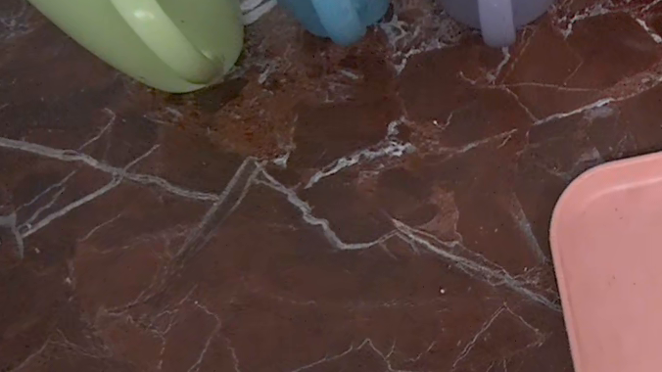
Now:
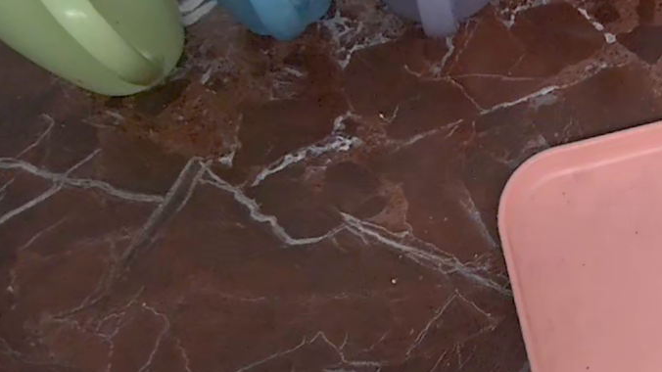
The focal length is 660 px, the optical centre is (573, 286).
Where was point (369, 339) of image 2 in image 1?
[416, 348]
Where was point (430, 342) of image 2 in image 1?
[477, 354]
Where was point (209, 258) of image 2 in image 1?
[261, 259]
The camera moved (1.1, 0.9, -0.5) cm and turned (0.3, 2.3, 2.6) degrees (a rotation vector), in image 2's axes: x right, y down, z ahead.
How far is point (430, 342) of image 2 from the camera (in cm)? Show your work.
In image 1: (477, 354)
Lens distortion: small
Corrected for the turn = (477, 354) rotated by (-0.3, -2.3, -2.6) degrees = (453, 363)
Parallax in x = 453 - 430 = 23 px
Pixels from centre = 453 - 573 = -120 px
Depth = (focal length · move right - pixels from centre · move ahead) / parallax = (660 · 1.1 - (-120) · (-0.5)) / 23 = (726 - 60) / 23 = 666 / 23 = 29.0 cm
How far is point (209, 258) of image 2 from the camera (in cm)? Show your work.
In image 1: (261, 259)
Lens distortion: small
Corrected for the turn = (261, 259) rotated by (-0.3, -2.3, -2.6) degrees = (227, 277)
Parallax in y = 277 - 258 = 19 px
Pixels from centre = 277 - 286 = -9 px
Depth = (focal length · move down - pixels from centre · move ahead) / parallax = (660 · 0.9 - (-9) · (-0.5)) / 19 = (594 - 4.5) / 19 = 589.5 / 19 = 31.0 cm
